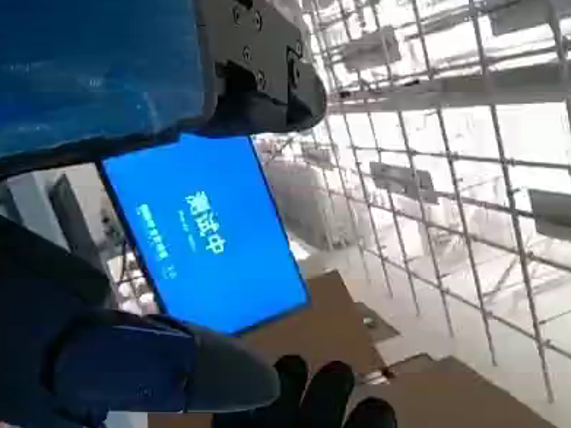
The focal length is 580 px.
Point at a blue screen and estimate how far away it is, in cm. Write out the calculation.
Pixel: (208, 232)
Opposite edges: (139, 258), (275, 209)
Apparent span = √((275 - 139)² + (258 - 209)²) = 145 px
Real span ≈ 33.0 cm
Distance from the camera = focal length × real span / apparent span = 580 × 33.0 / 145 = 132.0 cm
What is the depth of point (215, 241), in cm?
130.9
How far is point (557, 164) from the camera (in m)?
2.878
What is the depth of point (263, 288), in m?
1.348
